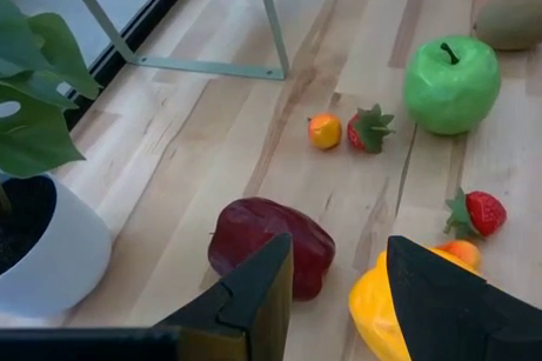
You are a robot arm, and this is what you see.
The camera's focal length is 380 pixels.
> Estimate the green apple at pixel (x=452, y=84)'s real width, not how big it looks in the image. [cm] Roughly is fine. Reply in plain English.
A grasp on the green apple at pixel (x=452, y=84) requires a jaw opening of about 7 centimetres.
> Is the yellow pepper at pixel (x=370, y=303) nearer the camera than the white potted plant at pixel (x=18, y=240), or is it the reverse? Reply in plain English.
Between the yellow pepper at pixel (x=370, y=303) and the white potted plant at pixel (x=18, y=240), the lens is nearest to the yellow pepper.
